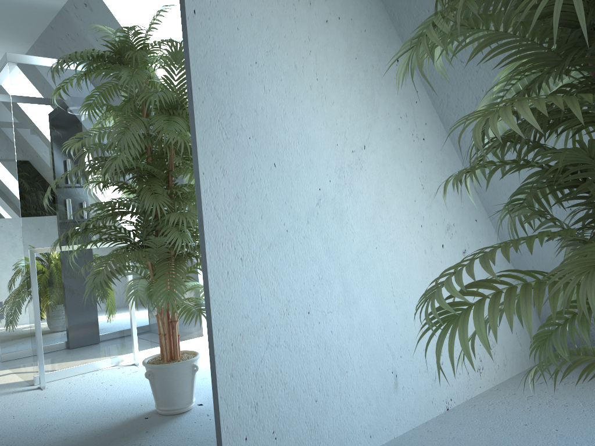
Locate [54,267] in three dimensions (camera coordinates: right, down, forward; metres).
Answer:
(-0.60, 0.11, 1.28)

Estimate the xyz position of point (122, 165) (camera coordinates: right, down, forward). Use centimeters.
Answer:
(-48, -16, 140)

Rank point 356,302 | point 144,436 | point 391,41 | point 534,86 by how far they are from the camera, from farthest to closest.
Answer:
point 391,41 → point 356,302 → point 144,436 → point 534,86

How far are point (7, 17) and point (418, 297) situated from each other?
1.74 m

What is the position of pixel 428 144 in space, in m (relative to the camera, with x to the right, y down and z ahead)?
(0.58, -0.35, 2.29)

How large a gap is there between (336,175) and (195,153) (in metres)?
0.58

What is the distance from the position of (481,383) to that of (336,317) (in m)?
1.04

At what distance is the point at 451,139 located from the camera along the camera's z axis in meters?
2.40

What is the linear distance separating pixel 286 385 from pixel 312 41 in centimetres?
121

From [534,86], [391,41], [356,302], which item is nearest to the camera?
[534,86]

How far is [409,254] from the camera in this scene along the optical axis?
85.1 inches

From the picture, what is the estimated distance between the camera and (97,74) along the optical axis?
4.50 feet

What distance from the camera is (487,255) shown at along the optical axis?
0.89m

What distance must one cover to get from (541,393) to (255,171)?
5.69 ft

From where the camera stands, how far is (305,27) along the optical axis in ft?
6.07

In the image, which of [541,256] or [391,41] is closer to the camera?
[391,41]

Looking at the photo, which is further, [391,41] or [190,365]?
[391,41]

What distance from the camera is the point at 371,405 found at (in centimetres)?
196

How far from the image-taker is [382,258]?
205cm

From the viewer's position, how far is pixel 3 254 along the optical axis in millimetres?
1206

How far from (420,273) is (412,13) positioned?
3.54 ft

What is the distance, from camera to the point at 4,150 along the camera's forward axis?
1.22 metres

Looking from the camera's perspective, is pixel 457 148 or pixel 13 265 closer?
pixel 13 265
